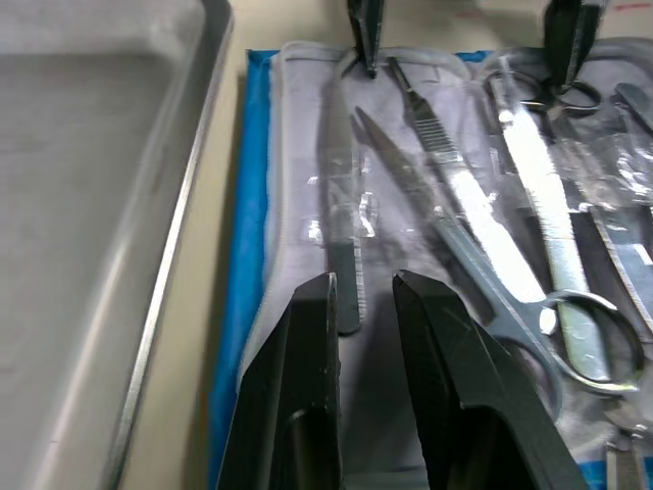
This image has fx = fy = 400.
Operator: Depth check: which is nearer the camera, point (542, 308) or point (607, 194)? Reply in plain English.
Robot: Looking at point (542, 308) and point (607, 194), the camera sits closer to point (542, 308).
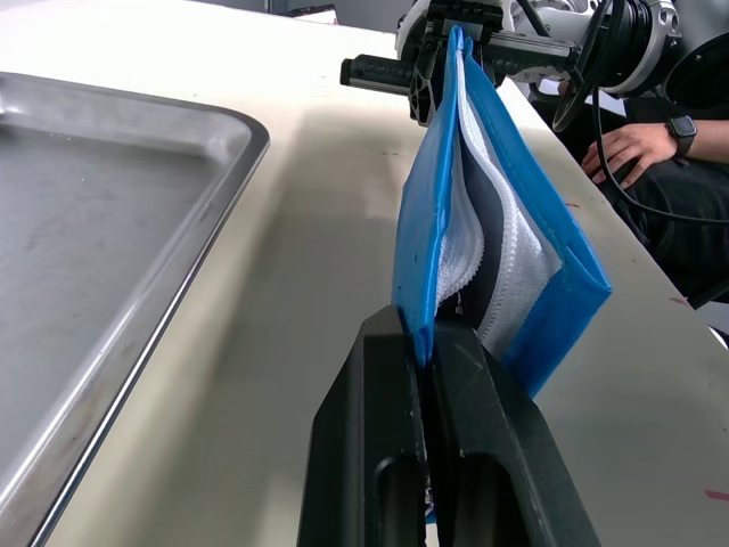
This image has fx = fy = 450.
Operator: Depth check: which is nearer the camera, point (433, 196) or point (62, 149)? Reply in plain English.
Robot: Looking at point (433, 196) and point (62, 149), the camera sits closer to point (433, 196).
